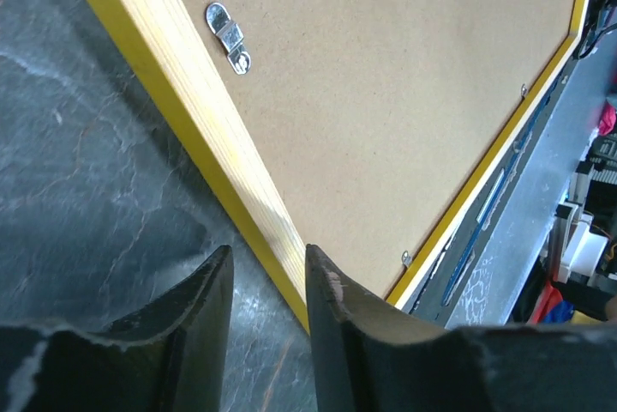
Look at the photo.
Distance, please: fingertips to the small metal clip at column 224, row 27. Report lengths in centimeters. Don't use digits.
Answer:
eight centimetres
